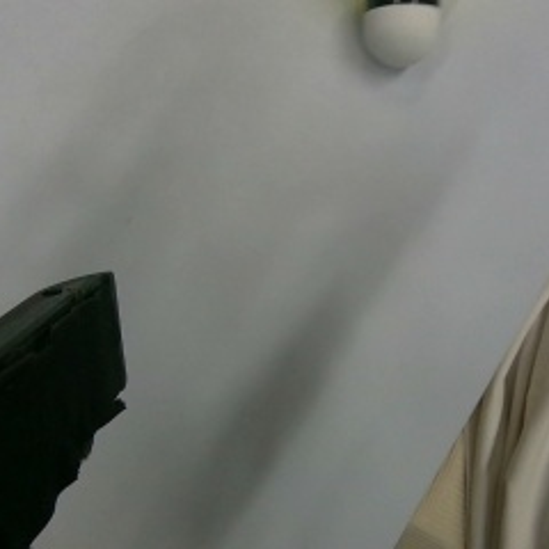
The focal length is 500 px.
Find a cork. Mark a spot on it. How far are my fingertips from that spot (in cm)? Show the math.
Where the fingertips would meet: at (365, 303), depth ≈ 11.2 cm
Cork: at (399, 28), depth ≈ 16.8 cm
Ahead = object depth − fingertip depth = 16.8 − 11.2 = 5.6 cm
Right of the fingertips ≈ 1.7 cm
Down from the fingertips ≈ -9.0 cm
Straight-line distance = √(ahead² + right² + down²) = √(5.6² + 1.7² + (-9.0)²) = 10.7 cm
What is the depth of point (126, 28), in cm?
17.6
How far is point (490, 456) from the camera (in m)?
0.241
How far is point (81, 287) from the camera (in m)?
0.084
